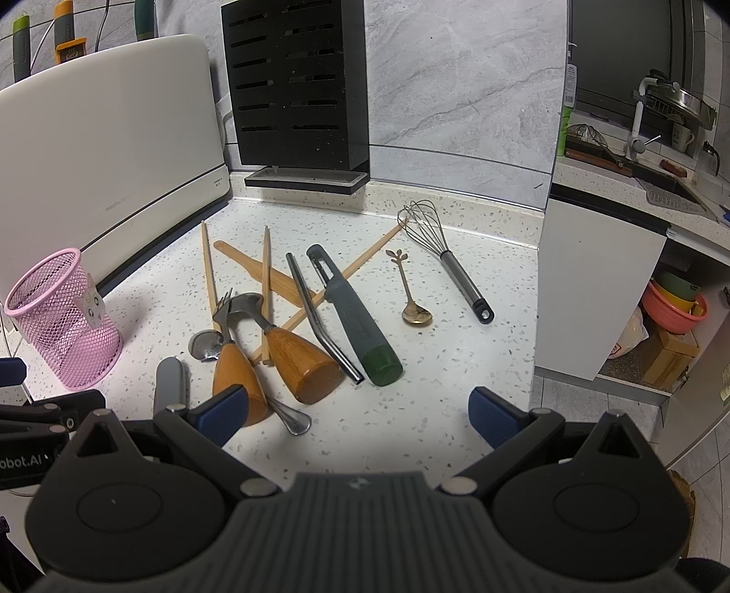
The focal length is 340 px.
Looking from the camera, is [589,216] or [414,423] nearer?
[414,423]

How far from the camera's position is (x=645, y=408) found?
3.153 feet

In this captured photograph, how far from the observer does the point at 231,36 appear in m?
0.286

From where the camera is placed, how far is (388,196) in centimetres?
39.7

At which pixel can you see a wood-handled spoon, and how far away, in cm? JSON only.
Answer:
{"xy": [292, 351], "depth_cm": 20.8}

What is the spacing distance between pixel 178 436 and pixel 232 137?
0.498 m

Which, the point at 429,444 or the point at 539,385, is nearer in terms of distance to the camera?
the point at 429,444

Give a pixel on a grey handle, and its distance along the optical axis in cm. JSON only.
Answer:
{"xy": [170, 379], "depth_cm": 21.8}

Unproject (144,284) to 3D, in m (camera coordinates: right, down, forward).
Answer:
(-0.246, -0.026, 0.335)

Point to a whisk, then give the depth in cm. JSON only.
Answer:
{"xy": [447, 260], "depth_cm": 30.9}

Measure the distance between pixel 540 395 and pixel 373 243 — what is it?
1.052 metres

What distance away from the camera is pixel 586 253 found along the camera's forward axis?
0.771 meters

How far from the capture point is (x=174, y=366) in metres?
0.228

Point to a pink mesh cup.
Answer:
(62,315)

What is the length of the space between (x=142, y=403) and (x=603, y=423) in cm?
27.5

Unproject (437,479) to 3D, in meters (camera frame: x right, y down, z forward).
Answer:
(0.044, 0.098, 0.174)

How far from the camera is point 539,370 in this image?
3.714 feet

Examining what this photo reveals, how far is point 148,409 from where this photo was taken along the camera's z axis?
0.210m

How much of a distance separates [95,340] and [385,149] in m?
0.363

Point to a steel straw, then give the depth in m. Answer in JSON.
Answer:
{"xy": [311, 308], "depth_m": 0.277}

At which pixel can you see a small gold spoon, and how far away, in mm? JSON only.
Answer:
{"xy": [416, 314], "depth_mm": 273}

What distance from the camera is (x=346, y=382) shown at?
0.755 ft

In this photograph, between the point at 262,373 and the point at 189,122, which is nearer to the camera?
the point at 262,373
